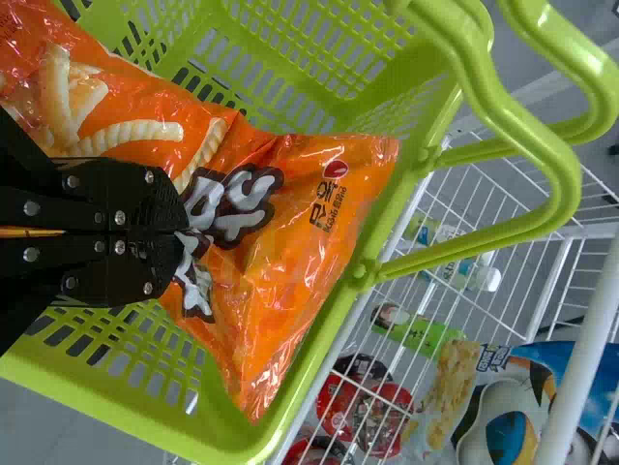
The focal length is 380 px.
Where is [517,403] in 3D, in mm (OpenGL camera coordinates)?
(199, -170, -369)

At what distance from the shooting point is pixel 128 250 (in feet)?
0.440

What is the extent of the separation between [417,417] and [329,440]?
0.188 metres

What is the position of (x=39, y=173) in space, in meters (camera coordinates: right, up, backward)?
(-0.077, 0.016, -0.105)

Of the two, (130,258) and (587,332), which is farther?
(587,332)

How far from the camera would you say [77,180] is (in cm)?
11.4

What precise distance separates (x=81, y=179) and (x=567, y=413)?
23.0 centimetres

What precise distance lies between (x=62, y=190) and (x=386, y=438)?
19.49 inches

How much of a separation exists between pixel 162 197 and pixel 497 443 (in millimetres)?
387

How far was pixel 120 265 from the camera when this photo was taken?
13.0cm

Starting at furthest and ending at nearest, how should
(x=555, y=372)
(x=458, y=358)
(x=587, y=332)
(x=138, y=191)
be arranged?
(x=458, y=358), (x=555, y=372), (x=587, y=332), (x=138, y=191)

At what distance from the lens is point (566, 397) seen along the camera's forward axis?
0.611 ft

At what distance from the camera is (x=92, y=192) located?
11.9cm

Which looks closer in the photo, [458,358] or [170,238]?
[170,238]

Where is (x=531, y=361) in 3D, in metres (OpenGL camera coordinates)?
(0.228, -0.138, -0.396)

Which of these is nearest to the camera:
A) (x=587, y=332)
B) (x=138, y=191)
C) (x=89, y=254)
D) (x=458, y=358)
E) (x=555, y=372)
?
(x=89, y=254)

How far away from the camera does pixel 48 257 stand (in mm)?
100

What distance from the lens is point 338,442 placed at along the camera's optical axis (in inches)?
21.97

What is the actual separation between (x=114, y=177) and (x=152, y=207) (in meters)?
0.022

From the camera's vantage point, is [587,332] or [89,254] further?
[587,332]

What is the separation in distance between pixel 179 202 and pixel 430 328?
55.6 cm

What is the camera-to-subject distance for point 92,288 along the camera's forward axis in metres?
0.119

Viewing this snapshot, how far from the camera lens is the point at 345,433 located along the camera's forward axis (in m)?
0.540
